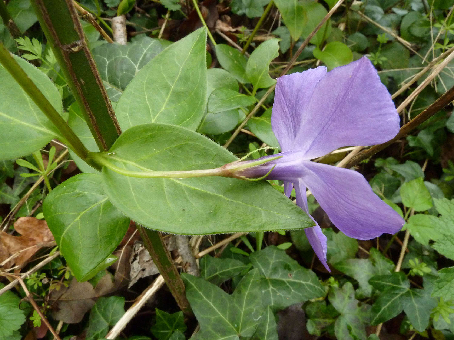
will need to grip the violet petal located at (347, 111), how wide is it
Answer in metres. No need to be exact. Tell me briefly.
Looks like 0.02 m.

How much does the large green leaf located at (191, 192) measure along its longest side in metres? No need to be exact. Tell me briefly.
0.05 m, roughly.

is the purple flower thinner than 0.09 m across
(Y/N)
Y

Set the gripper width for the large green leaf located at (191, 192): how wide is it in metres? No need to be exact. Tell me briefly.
Just about 0.02 m.

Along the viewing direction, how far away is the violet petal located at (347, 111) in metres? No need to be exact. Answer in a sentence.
It's 0.09 m away.

